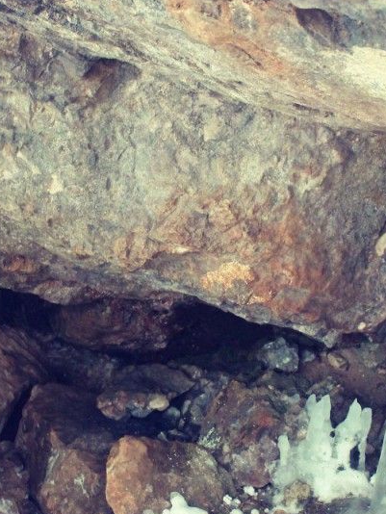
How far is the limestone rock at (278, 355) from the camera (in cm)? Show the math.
Endpoints: (256, 356), (299, 356)
Physical size ≈ 30.6 cm
Apparent size = 299 - 256 = 43 px
Focal length ≈ 870 px
Distance = focal length * physical size / apparent size = 870 * 30.6 / 43 = 619.1 cm
